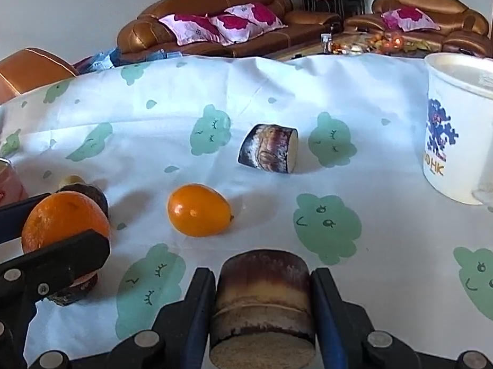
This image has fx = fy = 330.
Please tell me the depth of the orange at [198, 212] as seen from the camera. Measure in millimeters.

It's roughly 199 mm from the lens.

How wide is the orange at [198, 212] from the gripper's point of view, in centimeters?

4.0 cm wide.

